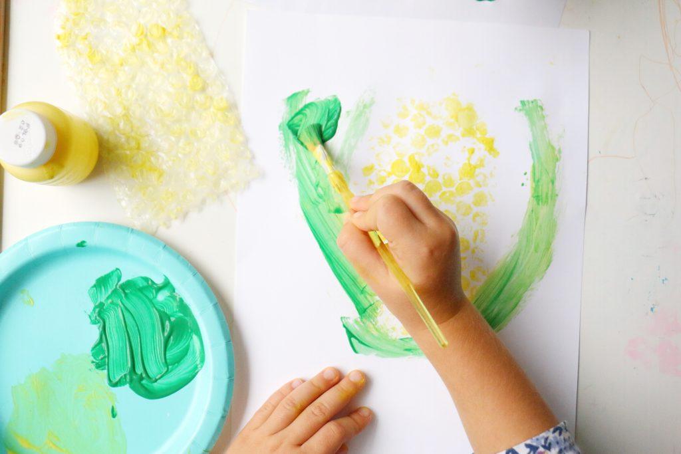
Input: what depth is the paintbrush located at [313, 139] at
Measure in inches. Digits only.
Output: 16.7
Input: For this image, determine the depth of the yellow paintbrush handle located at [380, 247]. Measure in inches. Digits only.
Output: 14.9
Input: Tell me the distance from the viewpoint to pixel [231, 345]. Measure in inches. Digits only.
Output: 16.6
